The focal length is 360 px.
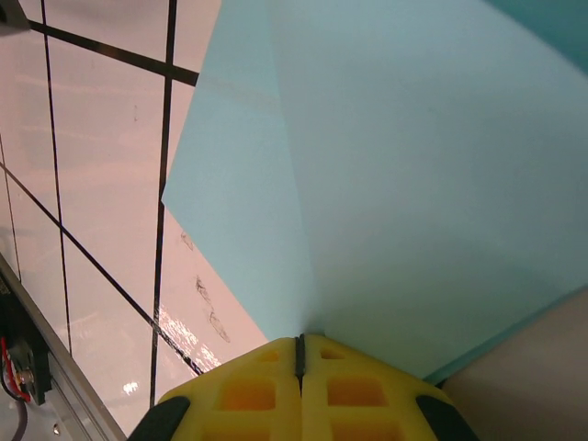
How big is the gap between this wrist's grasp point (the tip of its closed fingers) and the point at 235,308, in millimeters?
29

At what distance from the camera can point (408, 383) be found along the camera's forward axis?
67mm

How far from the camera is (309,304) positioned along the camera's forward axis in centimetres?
9.2

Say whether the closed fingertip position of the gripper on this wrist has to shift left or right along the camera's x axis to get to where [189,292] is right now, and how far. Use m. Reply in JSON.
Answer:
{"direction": "left", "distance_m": 0.039}

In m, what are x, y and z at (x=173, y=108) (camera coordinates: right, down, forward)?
(-0.037, -0.036, 0.112)

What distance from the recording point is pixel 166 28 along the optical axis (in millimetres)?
105

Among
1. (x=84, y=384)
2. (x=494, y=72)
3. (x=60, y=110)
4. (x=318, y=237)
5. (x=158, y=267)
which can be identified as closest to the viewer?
(x=494, y=72)

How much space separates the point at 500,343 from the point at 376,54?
57 millimetres

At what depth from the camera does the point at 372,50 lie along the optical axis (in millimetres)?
67

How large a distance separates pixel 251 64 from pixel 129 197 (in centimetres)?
8.2

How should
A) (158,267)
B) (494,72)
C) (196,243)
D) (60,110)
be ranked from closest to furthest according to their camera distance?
(494,72) < (196,243) < (158,267) < (60,110)

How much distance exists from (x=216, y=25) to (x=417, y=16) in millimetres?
54

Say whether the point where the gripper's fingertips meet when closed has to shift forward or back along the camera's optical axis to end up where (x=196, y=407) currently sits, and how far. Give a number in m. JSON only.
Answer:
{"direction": "back", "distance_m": 0.032}

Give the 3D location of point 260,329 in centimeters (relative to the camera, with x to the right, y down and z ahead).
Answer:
(-1.0, 3.1, 10.6)

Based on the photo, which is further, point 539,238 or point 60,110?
point 60,110

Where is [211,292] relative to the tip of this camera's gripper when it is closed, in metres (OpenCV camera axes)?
(-0.029, -0.012, 0.026)

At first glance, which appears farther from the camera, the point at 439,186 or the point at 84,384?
the point at 84,384

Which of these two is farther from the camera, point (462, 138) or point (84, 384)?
point (84, 384)

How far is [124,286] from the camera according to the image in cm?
16.3

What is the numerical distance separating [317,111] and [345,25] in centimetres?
1.7

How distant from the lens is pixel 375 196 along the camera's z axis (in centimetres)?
7.3

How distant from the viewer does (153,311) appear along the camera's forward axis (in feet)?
0.489

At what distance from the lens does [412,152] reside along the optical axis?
0.067 m

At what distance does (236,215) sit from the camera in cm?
10.2

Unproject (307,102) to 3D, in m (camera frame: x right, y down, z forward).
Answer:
(0.003, -0.027, 0.079)

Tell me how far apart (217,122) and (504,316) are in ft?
0.267

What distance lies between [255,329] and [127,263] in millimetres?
79
